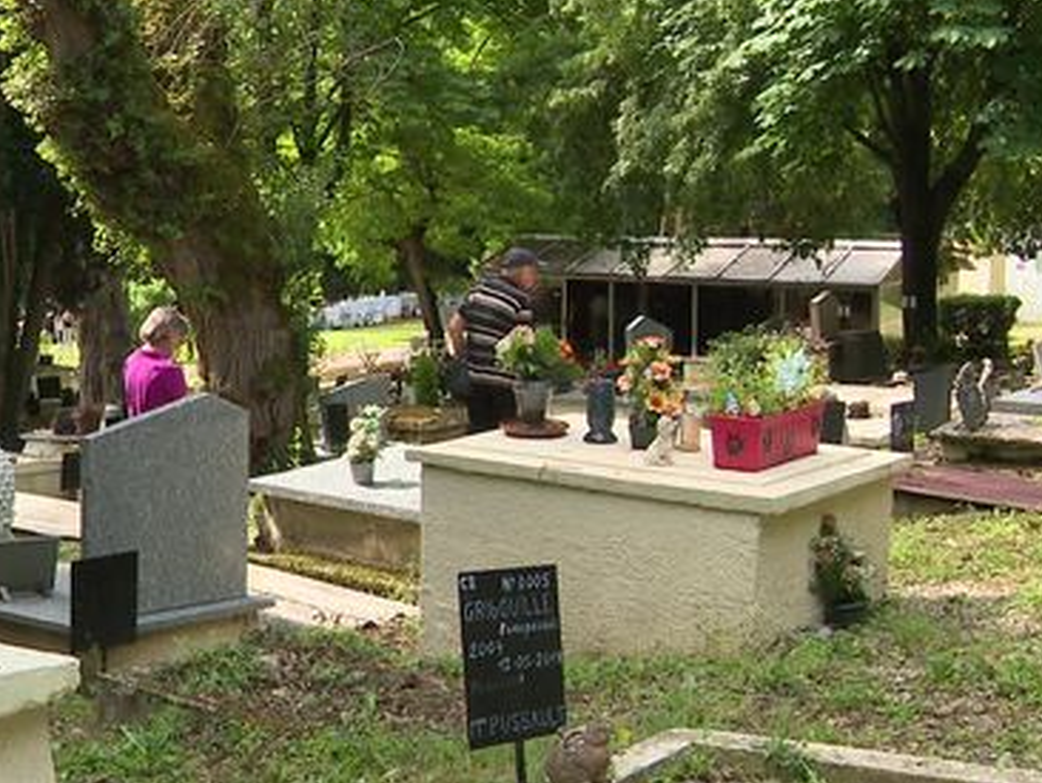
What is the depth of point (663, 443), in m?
9.117
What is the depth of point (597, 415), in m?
9.680
